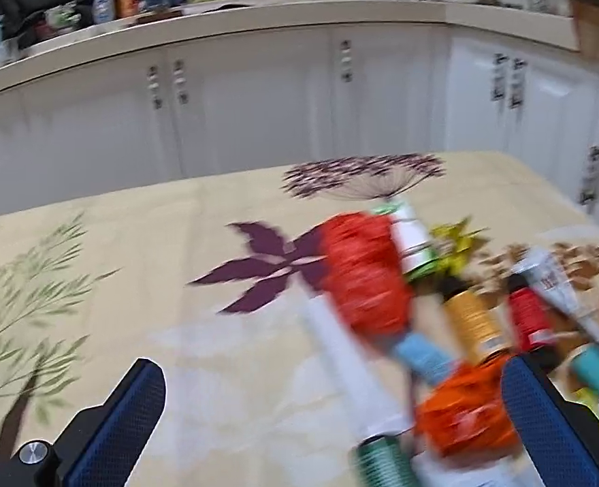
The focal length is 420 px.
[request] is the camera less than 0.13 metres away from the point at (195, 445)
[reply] no
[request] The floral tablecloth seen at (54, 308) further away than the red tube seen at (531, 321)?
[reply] yes
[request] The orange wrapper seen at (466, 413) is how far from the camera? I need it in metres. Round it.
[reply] approximately 0.15 metres
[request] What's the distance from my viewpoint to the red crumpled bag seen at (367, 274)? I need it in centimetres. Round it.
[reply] approximately 23 centimetres
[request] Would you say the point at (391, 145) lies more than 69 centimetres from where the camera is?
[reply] yes
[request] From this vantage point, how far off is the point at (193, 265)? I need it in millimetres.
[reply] approximately 314 millimetres
